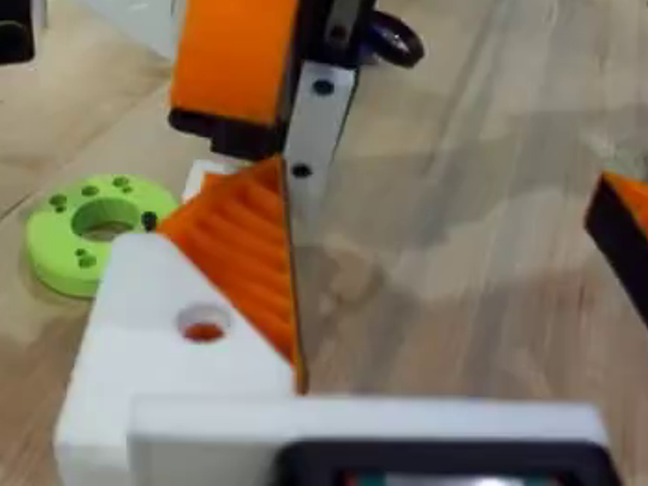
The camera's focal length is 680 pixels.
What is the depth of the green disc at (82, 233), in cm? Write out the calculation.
Real span: about 8.6 cm
Edge pixels: (40, 279), (136, 176)
Span in pixels = sqrt((136 - 40)^2 + (279 - 176)^2) = 141 px
Depth = focal length * real span / span in pixels = 680 * 8.6 / 141 = 41.5 cm
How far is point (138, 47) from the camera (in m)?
0.608
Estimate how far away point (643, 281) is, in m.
0.169
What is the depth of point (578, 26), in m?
0.692
